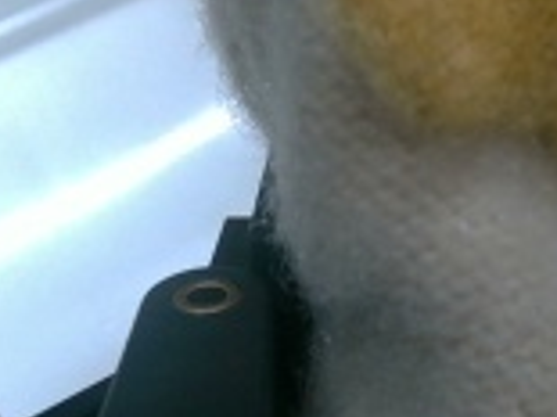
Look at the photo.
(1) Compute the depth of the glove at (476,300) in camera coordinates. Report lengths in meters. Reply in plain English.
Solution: Along the camera's viewing axis, the glove at (476,300) is 0.061 m out.
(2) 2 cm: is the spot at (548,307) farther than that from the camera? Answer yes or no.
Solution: Yes
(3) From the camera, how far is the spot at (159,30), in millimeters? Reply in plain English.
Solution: The z-distance from the camera to the spot at (159,30) is 280 mm.
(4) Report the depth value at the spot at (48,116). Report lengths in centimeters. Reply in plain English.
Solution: Relative to the camera, the spot at (48,116) sits at a depth of 27.4 cm.
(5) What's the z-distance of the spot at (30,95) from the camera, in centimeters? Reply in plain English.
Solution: The estimated depth of the spot at (30,95) from the camera is 27.6 cm.
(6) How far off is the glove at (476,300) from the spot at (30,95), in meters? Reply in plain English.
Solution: The direct distance between the spot at (30,95) and the glove at (476,300) works out to 0.241 m.
